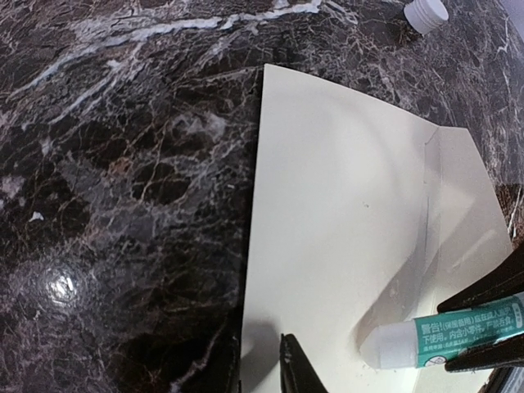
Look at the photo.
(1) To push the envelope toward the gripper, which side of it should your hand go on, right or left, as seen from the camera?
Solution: Right.
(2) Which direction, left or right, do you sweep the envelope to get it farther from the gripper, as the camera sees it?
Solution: Right.
